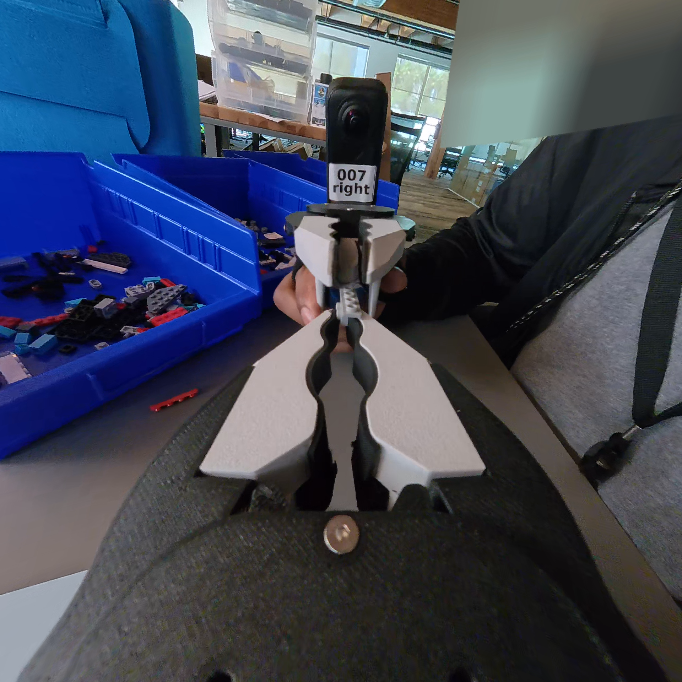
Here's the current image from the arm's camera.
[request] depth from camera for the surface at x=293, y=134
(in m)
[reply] 1.303 m
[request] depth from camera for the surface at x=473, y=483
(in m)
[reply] 0.062 m
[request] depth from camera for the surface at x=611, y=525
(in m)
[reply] 0.207 m
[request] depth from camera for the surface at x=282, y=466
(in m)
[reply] 0.066 m
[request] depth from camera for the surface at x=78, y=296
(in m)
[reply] 0.292 m
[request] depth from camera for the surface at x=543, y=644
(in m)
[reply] 0.039 m
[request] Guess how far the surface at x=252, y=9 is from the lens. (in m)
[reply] 1.170 m
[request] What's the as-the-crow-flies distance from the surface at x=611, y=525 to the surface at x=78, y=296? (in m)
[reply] 0.504 m
